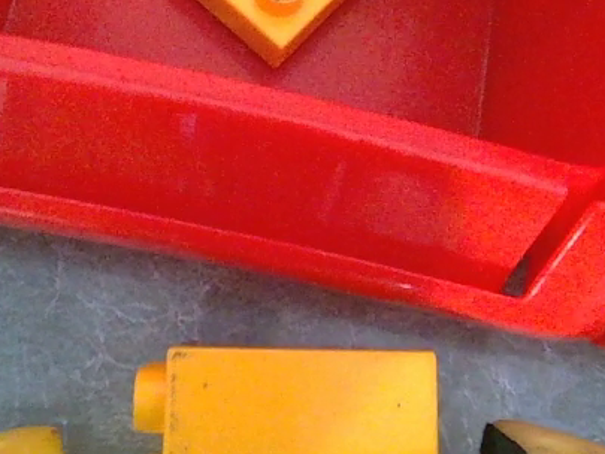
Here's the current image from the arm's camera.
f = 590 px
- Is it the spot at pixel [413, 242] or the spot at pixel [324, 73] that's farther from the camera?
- the spot at pixel [324, 73]
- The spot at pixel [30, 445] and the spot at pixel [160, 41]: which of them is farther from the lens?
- the spot at pixel [160, 41]
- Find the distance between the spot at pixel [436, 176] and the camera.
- 7.6cm
